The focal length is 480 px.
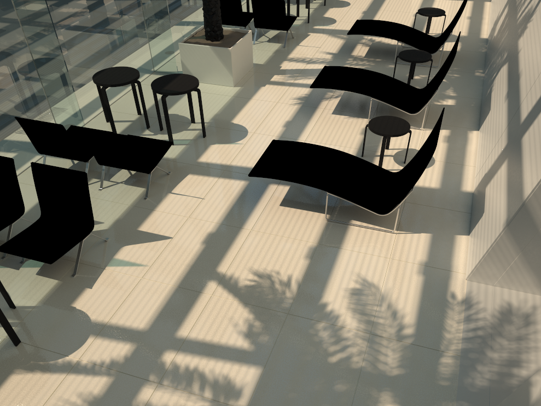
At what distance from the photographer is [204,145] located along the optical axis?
739 centimetres

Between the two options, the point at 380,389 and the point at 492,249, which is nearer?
the point at 380,389

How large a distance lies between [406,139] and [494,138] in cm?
135

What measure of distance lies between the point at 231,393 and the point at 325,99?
5.94 metres

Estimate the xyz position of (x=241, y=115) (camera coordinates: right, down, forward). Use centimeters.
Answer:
(-47, -138, 818)

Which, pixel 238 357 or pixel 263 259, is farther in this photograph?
pixel 263 259

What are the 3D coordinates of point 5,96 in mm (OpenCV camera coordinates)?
(-3387, -1334, 6499)

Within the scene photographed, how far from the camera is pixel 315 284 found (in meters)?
4.93

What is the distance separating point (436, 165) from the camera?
6809mm

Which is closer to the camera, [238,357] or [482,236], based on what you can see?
[238,357]

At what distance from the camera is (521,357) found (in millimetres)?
4107

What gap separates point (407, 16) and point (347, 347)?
1013 cm

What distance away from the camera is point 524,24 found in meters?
7.63

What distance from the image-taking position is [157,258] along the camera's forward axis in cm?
531

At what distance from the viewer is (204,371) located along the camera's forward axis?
4.04 m

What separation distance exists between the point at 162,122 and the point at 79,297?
3886 millimetres

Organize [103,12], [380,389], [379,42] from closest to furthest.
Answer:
[380,389] < [103,12] < [379,42]

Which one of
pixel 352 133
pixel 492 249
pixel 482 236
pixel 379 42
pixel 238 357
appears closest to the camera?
pixel 238 357

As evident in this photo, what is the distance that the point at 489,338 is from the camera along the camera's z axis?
14.1 feet

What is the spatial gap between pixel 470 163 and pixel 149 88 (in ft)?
18.5

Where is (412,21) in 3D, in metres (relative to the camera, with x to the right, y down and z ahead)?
(3.28, -4.09, 11.96)

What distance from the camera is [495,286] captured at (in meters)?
4.84

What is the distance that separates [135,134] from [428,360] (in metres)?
5.59
